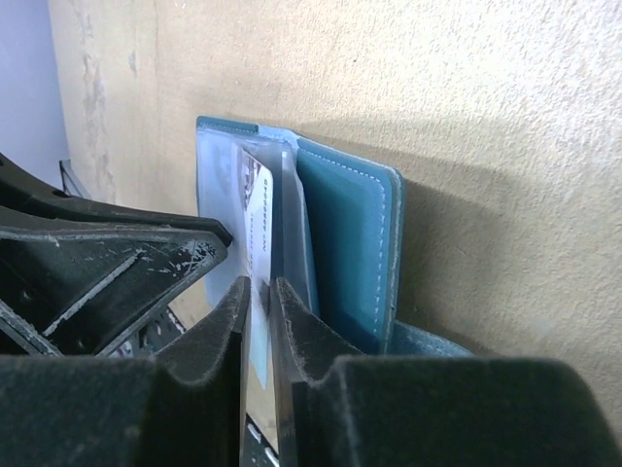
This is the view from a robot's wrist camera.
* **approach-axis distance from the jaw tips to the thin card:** 1.0 inches
